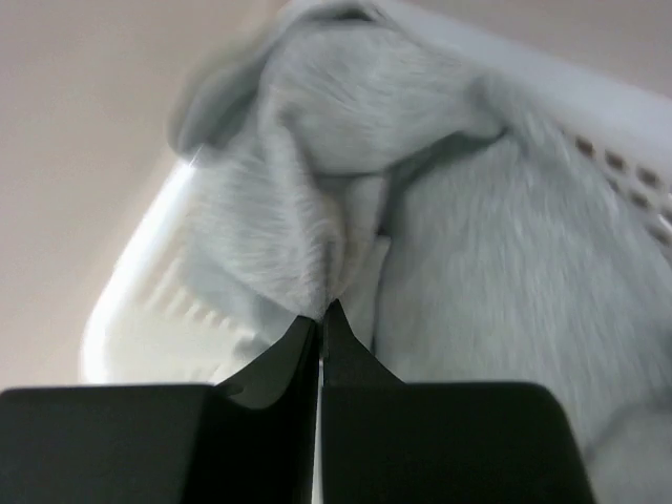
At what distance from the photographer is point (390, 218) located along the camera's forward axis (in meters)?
0.182

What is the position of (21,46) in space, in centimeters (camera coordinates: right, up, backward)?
(-12.2, 8.0, -15.7)

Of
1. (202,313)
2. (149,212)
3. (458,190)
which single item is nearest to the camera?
(458,190)

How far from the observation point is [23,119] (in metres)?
0.172

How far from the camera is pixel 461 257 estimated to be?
171mm

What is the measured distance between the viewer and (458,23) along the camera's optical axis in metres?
0.153

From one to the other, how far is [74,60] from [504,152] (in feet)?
0.593

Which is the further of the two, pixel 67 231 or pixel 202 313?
pixel 202 313

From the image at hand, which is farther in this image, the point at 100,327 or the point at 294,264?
the point at 100,327

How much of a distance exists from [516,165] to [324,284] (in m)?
0.090

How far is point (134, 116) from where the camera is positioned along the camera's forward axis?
0.198m

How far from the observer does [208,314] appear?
0.257 m

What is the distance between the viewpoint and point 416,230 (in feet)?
0.585

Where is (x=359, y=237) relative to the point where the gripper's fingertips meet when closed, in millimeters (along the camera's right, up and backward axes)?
(14, 26, -17)

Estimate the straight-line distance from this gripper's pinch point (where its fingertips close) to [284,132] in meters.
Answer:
0.068

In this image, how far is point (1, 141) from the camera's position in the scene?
0.172 metres

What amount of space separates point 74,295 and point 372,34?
0.214m

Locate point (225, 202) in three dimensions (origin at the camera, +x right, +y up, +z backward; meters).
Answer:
(-0.046, 0.022, -0.169)

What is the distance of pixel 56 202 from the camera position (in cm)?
20.0

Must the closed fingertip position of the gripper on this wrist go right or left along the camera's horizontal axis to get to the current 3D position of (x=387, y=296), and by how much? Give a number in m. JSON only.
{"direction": "right", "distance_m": 0.026}

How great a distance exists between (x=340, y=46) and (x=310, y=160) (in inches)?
1.81

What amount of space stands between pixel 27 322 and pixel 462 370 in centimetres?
23.5

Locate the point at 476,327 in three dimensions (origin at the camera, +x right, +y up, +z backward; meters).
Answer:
(0.056, -0.029, -0.168)

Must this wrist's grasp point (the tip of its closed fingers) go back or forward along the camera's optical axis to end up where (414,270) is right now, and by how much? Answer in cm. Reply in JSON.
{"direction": "forward", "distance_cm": 2.7}

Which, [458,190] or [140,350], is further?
[140,350]

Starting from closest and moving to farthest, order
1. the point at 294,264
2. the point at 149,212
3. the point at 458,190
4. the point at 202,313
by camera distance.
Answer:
the point at 294,264 < the point at 458,190 < the point at 149,212 < the point at 202,313
